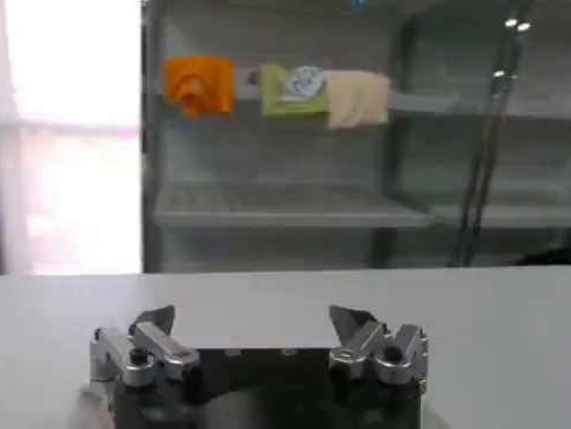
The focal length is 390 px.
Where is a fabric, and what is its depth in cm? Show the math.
Pixel: (199, 79)
Edges: (164, 86), (232, 86)
Apparent size = 232 - 164 = 68 px
Physical size: about 18.1 cm
Distance from the camera = focal length * physical size / apparent size = 390 * 18.1 / 68 = 103.8 cm
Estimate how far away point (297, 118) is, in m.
1.089
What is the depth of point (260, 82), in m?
1.068
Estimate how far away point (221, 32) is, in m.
1.385
